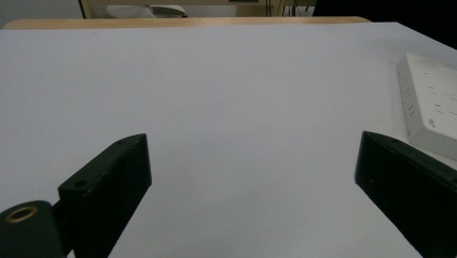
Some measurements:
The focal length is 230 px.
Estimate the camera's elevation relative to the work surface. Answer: 154mm.
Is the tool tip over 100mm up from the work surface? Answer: No.
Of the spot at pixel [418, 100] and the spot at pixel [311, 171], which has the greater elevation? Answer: The spot at pixel [418, 100].
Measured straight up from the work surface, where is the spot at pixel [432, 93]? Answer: 24mm.
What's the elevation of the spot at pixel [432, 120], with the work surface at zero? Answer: 24mm.
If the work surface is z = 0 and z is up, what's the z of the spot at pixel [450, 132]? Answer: 24mm.
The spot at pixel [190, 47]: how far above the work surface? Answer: 0mm.
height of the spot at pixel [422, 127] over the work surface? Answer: 21mm.
